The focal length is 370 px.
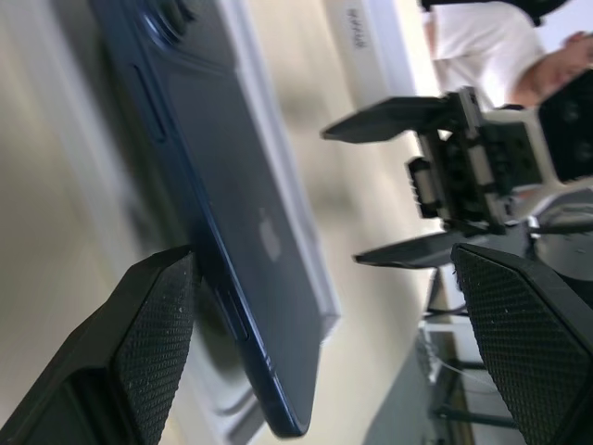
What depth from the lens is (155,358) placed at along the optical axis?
0.227 feet

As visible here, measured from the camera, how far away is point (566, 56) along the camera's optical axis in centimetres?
90.3

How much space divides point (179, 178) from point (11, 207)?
0.045 meters

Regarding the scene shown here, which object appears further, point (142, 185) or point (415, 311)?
point (415, 311)

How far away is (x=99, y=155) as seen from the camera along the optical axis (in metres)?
0.113

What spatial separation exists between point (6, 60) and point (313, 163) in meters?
0.156

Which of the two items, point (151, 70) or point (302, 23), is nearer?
point (151, 70)

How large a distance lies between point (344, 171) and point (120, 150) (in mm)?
170

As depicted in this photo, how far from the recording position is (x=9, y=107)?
98 mm

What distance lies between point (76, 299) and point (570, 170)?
0.201m

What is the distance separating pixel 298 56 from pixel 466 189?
130mm

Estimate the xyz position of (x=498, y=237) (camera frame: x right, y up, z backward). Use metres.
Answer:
(0.103, -0.007, -0.184)

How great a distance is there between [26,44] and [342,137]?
133 mm

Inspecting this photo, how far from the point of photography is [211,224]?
9.9 cm

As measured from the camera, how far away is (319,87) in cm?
24.8

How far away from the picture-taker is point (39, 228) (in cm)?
10.0

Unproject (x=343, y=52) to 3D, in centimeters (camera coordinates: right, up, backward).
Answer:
(3.7, 13.4, -28.5)

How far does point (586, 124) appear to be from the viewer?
150 mm

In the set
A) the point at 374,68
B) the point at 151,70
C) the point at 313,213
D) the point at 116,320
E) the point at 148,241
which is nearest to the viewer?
the point at 116,320

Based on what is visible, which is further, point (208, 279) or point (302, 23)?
point (302, 23)

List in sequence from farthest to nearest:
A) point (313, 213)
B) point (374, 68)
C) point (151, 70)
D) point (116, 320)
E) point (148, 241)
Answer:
point (374, 68)
point (313, 213)
point (148, 241)
point (151, 70)
point (116, 320)

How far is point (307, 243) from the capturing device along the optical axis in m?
0.203

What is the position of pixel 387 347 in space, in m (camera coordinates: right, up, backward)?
(0.070, -0.096, -0.280)
